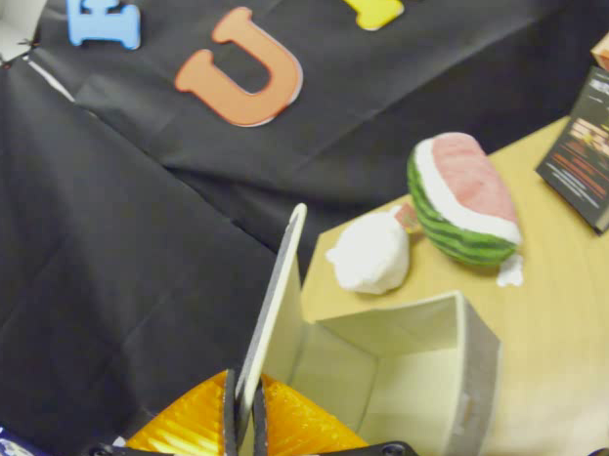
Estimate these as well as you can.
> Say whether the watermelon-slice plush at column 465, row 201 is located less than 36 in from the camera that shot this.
yes
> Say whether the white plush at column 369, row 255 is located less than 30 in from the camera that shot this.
yes
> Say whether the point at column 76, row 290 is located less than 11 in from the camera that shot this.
no
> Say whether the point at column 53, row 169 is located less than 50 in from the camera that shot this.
yes
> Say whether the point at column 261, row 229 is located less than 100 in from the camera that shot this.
yes
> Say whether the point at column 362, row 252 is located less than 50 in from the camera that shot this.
yes
